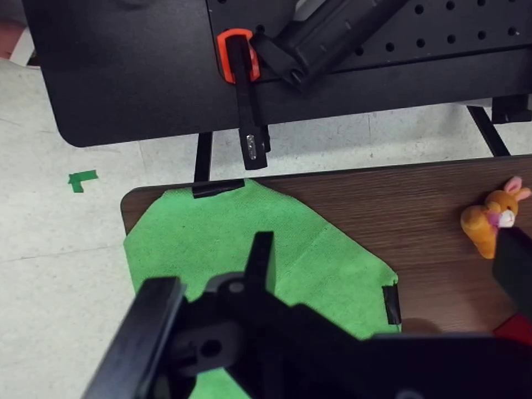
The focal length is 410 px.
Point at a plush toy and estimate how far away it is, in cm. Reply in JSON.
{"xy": [480, 228], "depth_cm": 41.1}
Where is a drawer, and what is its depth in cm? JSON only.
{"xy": [520, 329], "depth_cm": 46.6}
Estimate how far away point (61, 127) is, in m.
0.36
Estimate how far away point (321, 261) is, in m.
0.43
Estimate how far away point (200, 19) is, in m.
0.34
